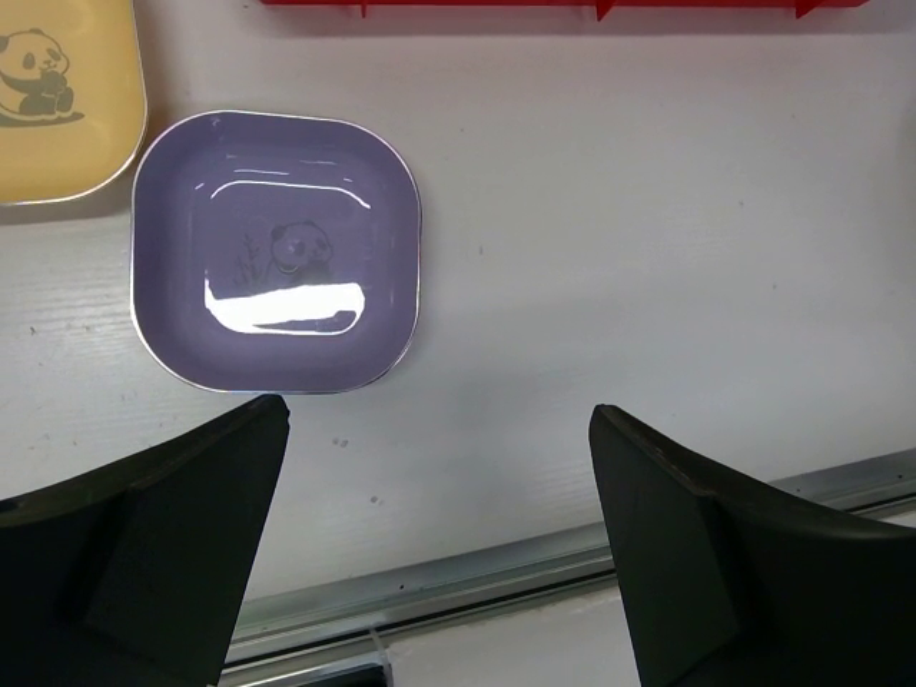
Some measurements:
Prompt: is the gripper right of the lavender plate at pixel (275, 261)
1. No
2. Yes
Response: 2

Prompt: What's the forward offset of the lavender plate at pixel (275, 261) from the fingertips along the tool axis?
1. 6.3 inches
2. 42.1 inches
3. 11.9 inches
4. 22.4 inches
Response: 1

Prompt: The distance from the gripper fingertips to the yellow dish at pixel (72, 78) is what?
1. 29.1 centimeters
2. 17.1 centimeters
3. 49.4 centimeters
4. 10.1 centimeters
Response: 1

